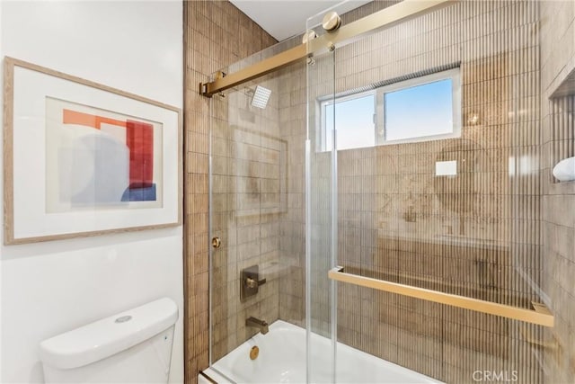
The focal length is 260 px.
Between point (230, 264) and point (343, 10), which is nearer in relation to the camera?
point (343, 10)

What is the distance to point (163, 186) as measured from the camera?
1261 mm

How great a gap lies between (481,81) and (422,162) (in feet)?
1.20

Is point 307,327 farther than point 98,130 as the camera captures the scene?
Yes

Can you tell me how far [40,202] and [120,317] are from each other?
0.52 metres

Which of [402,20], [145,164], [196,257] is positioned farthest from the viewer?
[196,257]

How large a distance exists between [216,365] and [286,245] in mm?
791

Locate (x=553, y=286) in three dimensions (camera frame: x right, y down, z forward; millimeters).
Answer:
(802, 284, 791)

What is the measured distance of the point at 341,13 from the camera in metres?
1.19

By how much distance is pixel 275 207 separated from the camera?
1390mm

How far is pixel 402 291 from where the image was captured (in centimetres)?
107

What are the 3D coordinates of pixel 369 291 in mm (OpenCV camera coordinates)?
(407, 494, 1300)

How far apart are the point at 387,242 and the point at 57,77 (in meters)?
1.47

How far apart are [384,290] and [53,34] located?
1607mm

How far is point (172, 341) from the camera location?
1.13 m

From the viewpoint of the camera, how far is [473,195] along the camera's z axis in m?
0.99

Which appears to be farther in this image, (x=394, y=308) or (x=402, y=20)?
(x=394, y=308)

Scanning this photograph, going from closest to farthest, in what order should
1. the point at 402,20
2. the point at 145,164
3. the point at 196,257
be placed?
the point at 402,20 < the point at 145,164 < the point at 196,257

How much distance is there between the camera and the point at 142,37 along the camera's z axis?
1.20 m

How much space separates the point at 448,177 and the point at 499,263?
35cm

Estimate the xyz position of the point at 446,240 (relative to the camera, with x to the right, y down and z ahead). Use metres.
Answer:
(0.65, 0.20, 1.08)

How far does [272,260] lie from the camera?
1.42 m

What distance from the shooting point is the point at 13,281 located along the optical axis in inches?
33.6
